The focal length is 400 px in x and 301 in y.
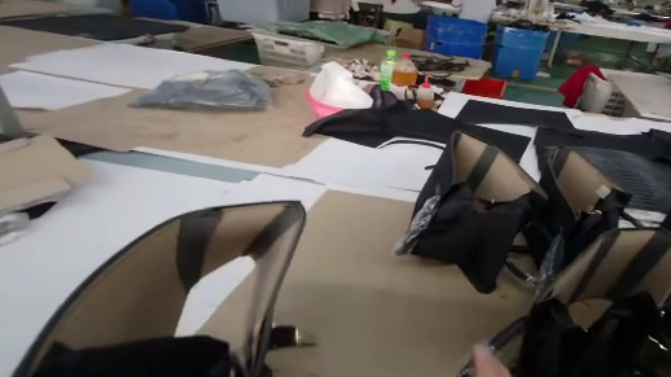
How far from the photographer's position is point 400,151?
1123mm

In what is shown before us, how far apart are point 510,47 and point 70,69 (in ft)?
11.639

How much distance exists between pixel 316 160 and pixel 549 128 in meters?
0.820

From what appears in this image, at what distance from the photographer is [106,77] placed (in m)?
1.711

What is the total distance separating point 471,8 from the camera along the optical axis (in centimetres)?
422.1

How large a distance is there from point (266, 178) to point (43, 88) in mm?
978

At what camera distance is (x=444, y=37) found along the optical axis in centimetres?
365.9

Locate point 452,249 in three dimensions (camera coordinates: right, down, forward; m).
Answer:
(0.179, 0.126, 0.625)

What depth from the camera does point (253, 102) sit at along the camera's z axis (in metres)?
1.392

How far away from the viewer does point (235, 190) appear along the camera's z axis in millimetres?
925

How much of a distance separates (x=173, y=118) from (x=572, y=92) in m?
2.346

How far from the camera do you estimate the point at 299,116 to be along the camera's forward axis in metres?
1.332

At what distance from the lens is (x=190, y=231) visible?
0.445 m

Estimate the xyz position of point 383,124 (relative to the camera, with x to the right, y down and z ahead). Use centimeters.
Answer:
(13.7, -25.0, 120.3)

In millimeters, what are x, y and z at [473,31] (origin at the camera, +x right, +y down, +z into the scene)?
(1356, -2150, 3719)

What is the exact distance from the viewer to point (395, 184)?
0.965 metres

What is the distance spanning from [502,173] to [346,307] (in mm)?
370
